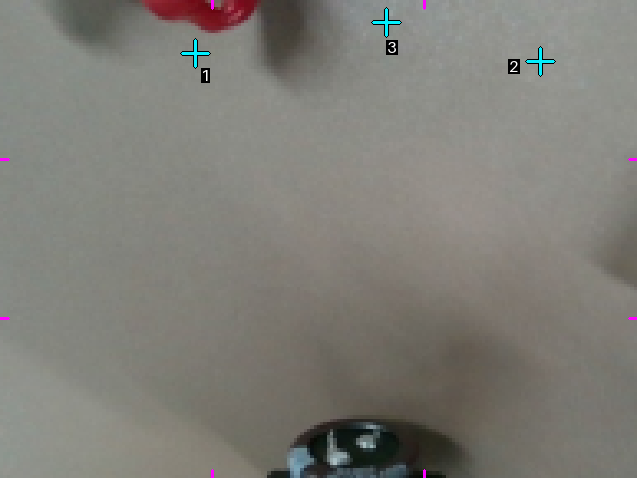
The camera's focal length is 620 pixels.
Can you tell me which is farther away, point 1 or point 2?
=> point 1
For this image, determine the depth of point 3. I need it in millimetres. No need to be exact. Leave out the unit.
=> 145
